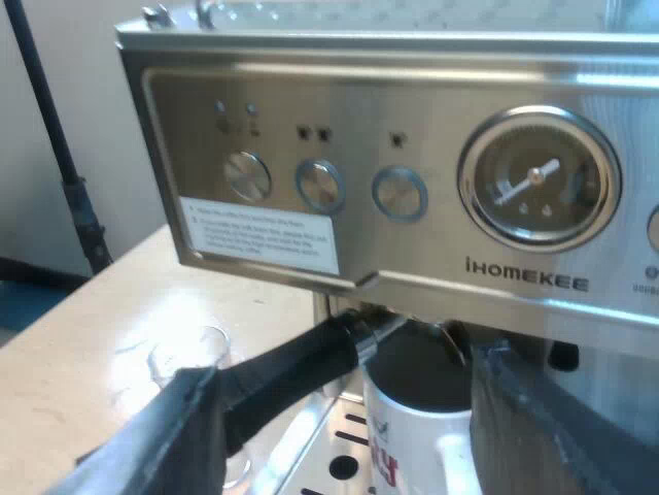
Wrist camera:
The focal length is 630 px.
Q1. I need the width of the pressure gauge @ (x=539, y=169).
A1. 0.045 meters

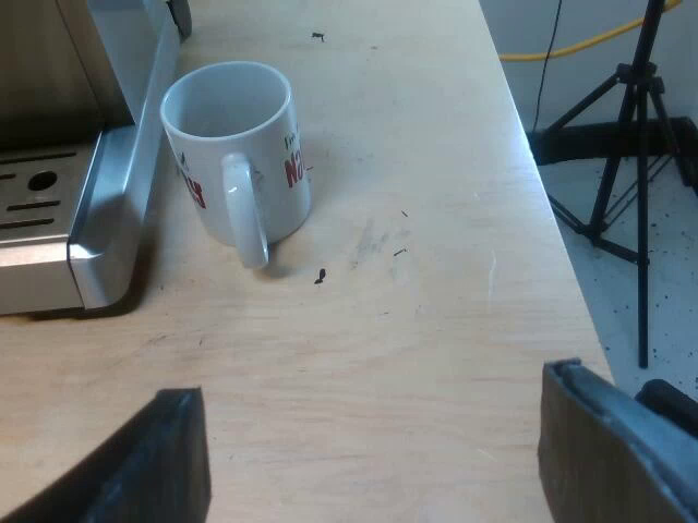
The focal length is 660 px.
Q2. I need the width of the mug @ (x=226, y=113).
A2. 0.077 meters

